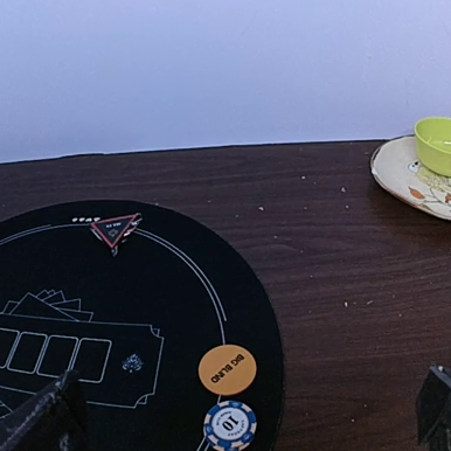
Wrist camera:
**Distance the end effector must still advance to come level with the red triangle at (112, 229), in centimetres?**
Around 34.4 cm forward.

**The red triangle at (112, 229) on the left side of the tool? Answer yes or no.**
yes

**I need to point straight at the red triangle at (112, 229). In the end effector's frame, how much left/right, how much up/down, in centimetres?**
Go 17.1 cm left and 14.6 cm down.

